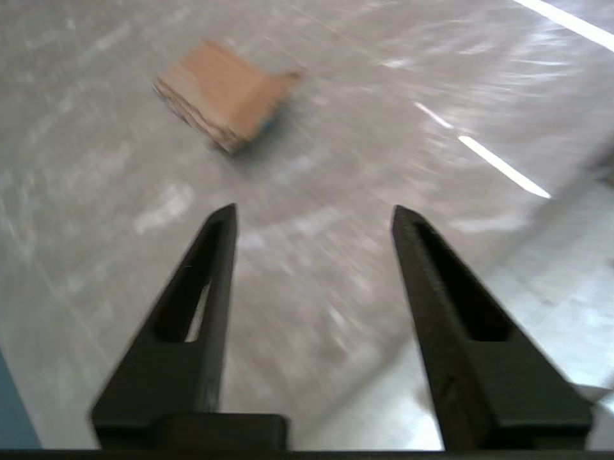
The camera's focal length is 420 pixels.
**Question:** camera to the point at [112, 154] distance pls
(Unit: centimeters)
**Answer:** Close to 27.1 centimeters.

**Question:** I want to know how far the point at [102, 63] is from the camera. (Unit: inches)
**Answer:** That's 12.3 inches.

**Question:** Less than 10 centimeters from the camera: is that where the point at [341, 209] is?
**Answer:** No.

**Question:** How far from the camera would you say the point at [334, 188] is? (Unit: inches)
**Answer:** The point at [334, 188] sits about 9.4 inches away.

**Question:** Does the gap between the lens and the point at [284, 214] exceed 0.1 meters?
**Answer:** Yes.

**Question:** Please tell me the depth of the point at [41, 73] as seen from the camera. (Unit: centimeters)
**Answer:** I'd say 31.7 centimeters.

